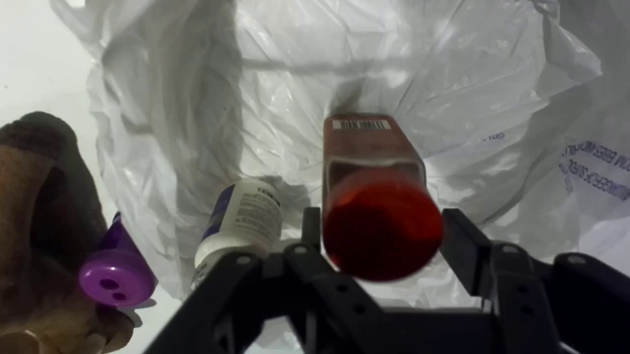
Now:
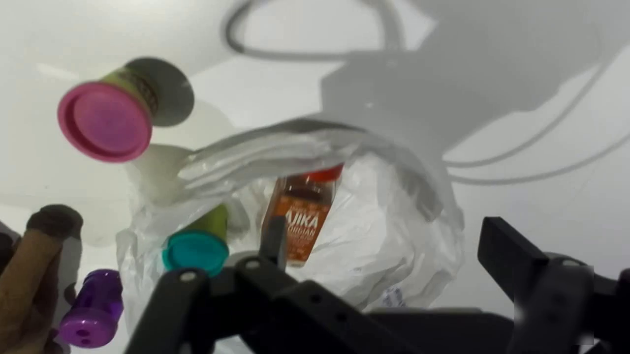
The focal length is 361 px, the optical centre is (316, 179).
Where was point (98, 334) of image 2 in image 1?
[131, 285]
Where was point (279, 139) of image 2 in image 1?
out of view
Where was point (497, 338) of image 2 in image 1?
on the gripper
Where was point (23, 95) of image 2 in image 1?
out of view
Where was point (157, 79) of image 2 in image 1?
out of view
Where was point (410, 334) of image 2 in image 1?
on the gripper
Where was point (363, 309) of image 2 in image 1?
[520, 202]
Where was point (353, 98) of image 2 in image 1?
out of view
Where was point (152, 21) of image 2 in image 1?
out of view
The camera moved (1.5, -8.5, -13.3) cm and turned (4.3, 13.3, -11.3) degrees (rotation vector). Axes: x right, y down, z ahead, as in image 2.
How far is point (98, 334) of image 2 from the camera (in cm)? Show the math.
Same point in image 1: (131, 285)
Lens distortion: small
Corrected for the turn = (131, 285) rotated by (-4.3, -13.3, 11.3) degrees = (-23, 281)
Parallax in x = -23 − 98 = -121 px
Pixels from centre = -23 − 316 = -339 px
Depth = (focal length × move right − pixels from centre × move ahead) ÷ parallax = (361 × 1.5 − (-339) × (-13.3)) ÷ (-121) = (541.5 − 4508.7) ÷ (-121) = -3967.2 ÷ (-121) = 32.8 cm
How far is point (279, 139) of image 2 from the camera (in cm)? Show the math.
Same point in image 1: out of view, so can't triangulate
Depth by eye ≈ 28.3 cm
